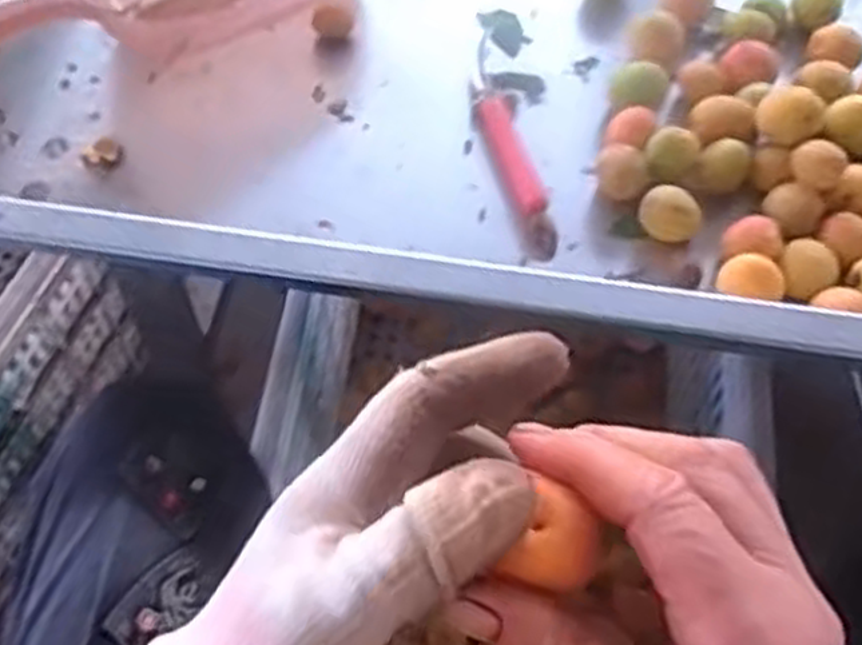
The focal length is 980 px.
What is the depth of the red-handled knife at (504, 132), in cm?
67.0
